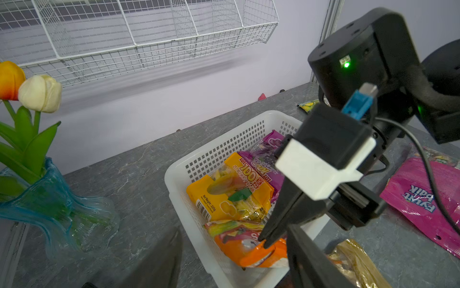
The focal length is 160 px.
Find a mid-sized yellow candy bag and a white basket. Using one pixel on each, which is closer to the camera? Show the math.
Mid-sized yellow candy bag: pixel (232, 194), depth: about 32.9 cm
White basket: pixel (202, 161), depth: about 38.2 cm
Depths: 32.9 < 38.2
Answer: mid-sized yellow candy bag
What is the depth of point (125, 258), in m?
0.323
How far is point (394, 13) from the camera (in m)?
0.120
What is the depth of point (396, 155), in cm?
48.0
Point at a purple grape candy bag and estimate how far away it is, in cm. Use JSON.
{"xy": [406, 193], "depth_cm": 37.2}
